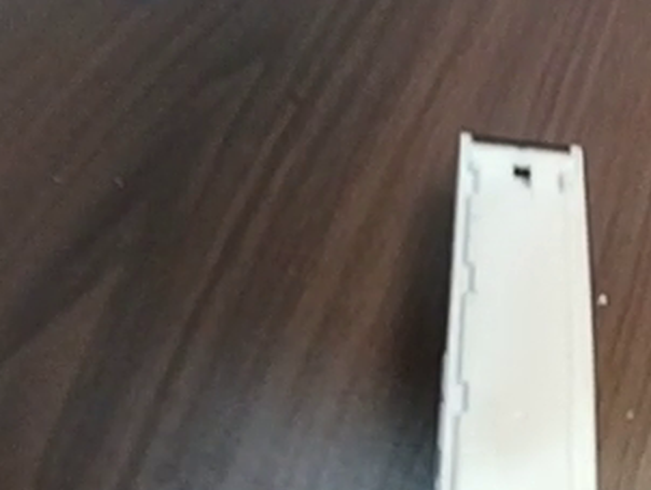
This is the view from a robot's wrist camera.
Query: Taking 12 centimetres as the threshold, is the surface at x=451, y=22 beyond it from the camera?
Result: yes
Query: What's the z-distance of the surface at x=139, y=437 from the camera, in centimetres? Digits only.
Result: 15.5
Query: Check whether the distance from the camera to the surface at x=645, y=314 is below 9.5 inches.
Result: yes
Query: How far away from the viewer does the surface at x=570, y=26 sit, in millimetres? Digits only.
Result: 227
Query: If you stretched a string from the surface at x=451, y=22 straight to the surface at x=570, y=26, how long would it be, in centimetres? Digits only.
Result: 4.0
